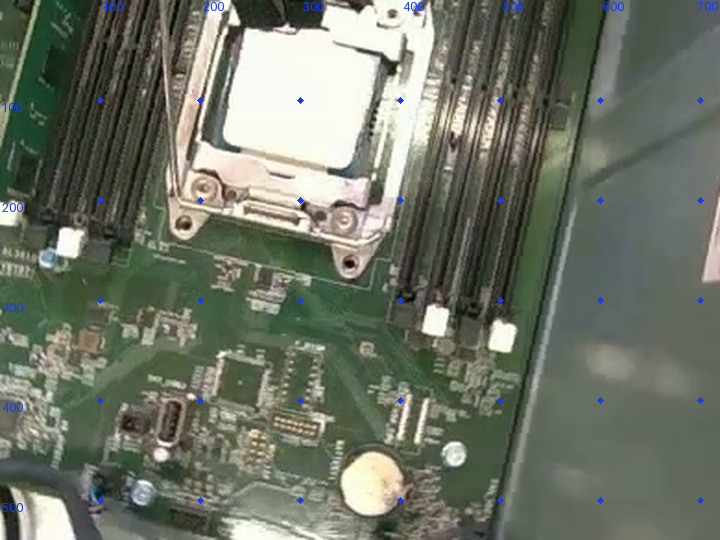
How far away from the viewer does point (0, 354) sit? 23.8 centimetres
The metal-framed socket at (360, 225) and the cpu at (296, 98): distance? 4.6 centimetres
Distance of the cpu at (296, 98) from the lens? 23.6 centimetres
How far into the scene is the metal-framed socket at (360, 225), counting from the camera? 23.7 centimetres
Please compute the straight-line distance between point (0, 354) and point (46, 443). 3.3 centimetres
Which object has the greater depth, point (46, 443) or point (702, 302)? point (46, 443)
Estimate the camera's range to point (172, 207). 24.0 centimetres
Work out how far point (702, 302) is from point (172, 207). 16.5 centimetres
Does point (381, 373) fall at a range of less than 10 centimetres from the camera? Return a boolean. false
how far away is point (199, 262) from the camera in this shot 24.1 centimetres
